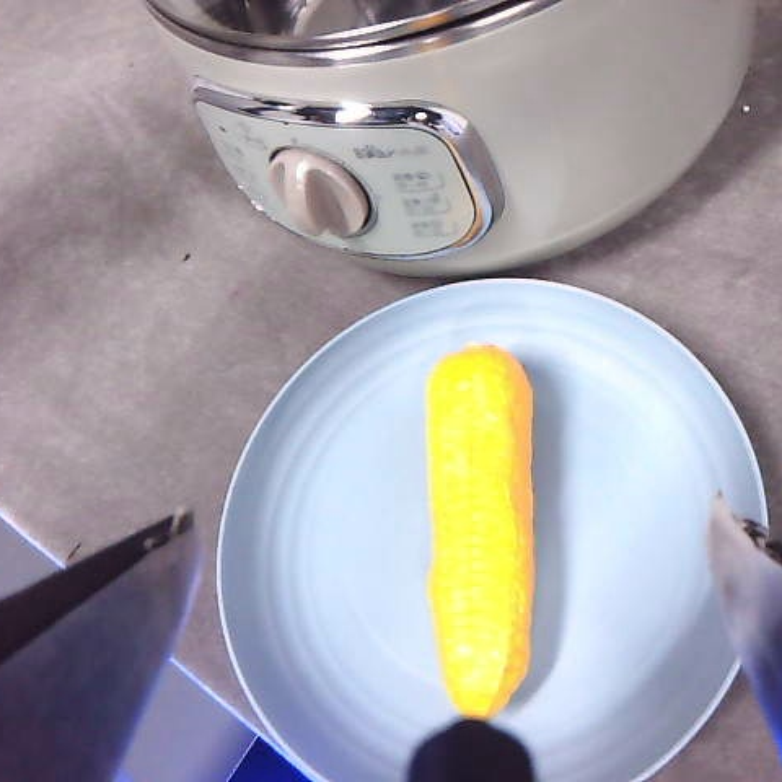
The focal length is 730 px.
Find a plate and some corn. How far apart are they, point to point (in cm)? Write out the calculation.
Plate: pixel (639, 435), depth ≈ 28.4 cm
Corn: pixel (481, 398), depth ≈ 26.2 cm
Offset across the image ≈ 6.3 cm
Depth offset = 28.4 - 26.2 = 2.2 cm
Distance = √(offset across the image² + depth offset²) = √(6.3² + 2.2²) = 6.7 cm
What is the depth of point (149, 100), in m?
0.460
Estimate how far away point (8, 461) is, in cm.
36.0
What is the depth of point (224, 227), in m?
0.396
